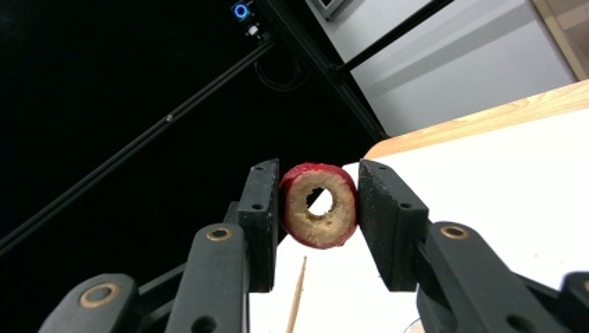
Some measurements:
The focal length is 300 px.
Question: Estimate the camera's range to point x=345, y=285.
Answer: around 32.2 centimeters

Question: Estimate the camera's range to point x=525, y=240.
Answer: around 21.9 centimeters

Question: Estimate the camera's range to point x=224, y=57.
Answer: around 136.6 centimeters

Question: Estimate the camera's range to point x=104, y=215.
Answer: around 109.9 centimeters

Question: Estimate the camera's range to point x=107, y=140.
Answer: around 111.9 centimeters

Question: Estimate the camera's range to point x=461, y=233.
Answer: around 6.9 centimeters

